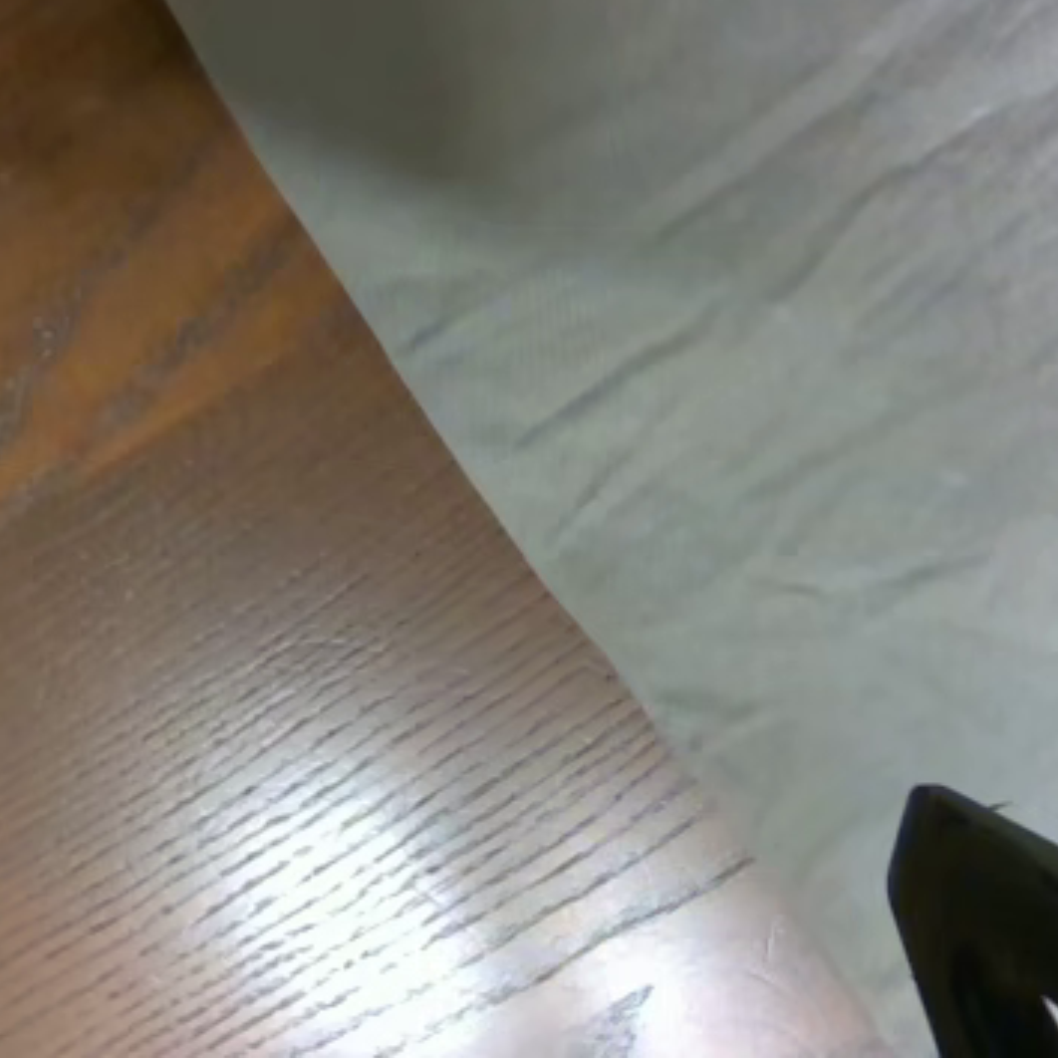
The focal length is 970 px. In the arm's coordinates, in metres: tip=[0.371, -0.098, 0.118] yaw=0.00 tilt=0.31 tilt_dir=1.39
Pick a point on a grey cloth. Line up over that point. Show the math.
Grey cloth: pixel (856, 270)
Going straight down, the gripper lands at: (377, 603)
Error right in the picture ≈ 0.093 m
Error up in the picture ≈ 0.072 m
Picture right, in the arm's axes = (cos(yaw), sin(yaw)) = (cos(0.00), sin(0.00)) = (1.000, 0.000)
Picture up, in the arm's axes = (-sin(yaw), cos(yaw)) = (0.000, 1.000)
Move = error right · picture right + error up · picture up = 0.093 · (1.000, 0.000) + 0.072 · (0.000, 1.000) = (0.093, 0.072) m
Target = tip + move = (0.371, -0.098) + (0.093, 0.072) = (0.464, -0.026) m
Length of the move = √(0.093² + 0.072²) = 0.118 m
Lined up before moving (within 0.02 m)? 0.118 ≥ 0.02, so no
